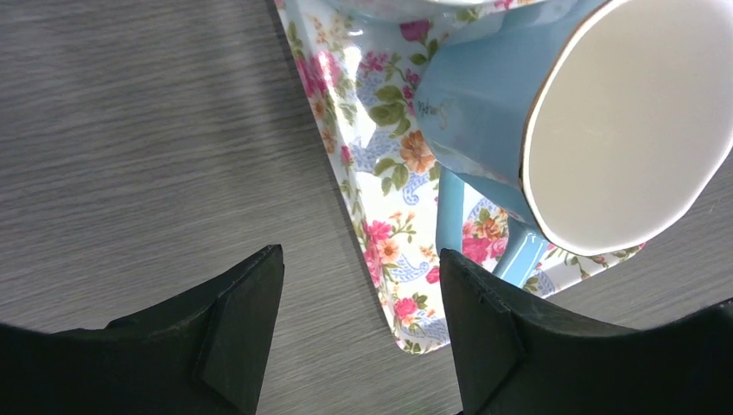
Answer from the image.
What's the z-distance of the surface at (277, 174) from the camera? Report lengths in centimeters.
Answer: Depth: 20.7 centimeters.
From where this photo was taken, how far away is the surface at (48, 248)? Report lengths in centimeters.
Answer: Around 18.9 centimeters.
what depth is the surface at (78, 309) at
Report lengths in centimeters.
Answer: Roughly 20.4 centimeters.
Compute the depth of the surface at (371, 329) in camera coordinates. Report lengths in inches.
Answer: Around 10.4 inches.
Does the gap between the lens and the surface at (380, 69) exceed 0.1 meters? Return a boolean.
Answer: true
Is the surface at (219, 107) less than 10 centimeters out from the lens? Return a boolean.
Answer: false
